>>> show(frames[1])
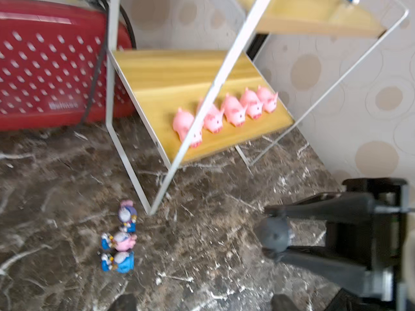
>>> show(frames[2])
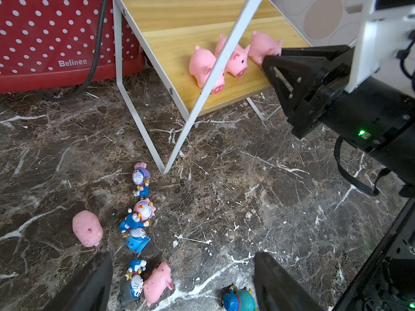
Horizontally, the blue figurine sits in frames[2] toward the left.
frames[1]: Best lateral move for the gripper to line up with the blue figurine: left.
